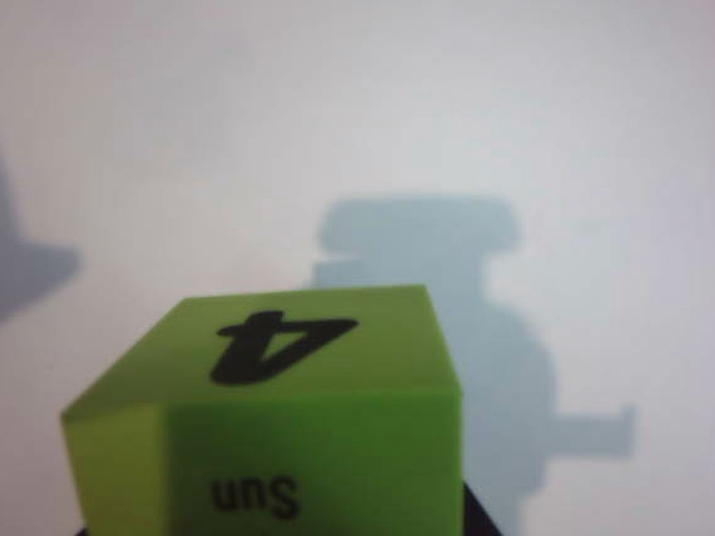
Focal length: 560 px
Q1. Looking at this photo, would you say the spot at (184,46) is nearer to the camera than the spot at (157,430)? Yes or no?
A1. No

Q2. what is distance of the spot at (348,299) to the camera
Use millimeters. Tell me briefly.
A2. Looks like 115 mm.

Q3. how much further back is the spot at (510,131) compared to the spot at (207,494)
Use millimeters. Tell me briefly.
A3. Around 183 mm, I think.

Q4. How far is the spot at (309,212) from me, looking through this camera? Use millimeters. Answer in a sentence.
A4. It's roughly 262 mm from the lens.

Q5. how far away is the spot at (714,69) from the camera in this shot
Use millimeters. Tell me briefly.
A5. Approximately 260 mm.

